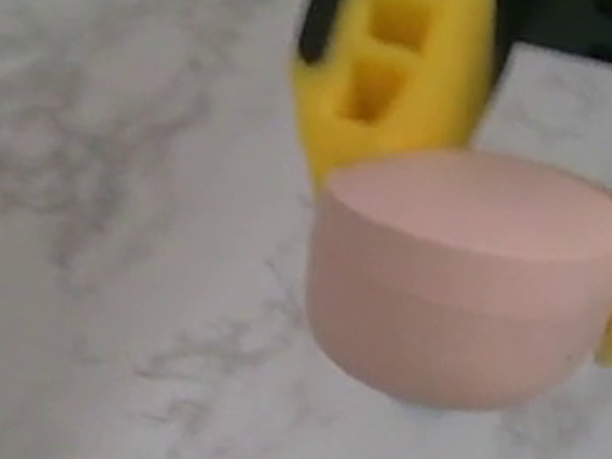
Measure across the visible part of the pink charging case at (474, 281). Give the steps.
Real span ≈ 4.1 cm
Opposite edges: (310, 249), (610, 309)
Apparent span = sqrt((610 - 310)^2 + (309 - 249)^2) = 306 px
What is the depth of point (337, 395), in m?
0.444
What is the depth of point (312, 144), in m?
0.161
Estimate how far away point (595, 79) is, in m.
0.631
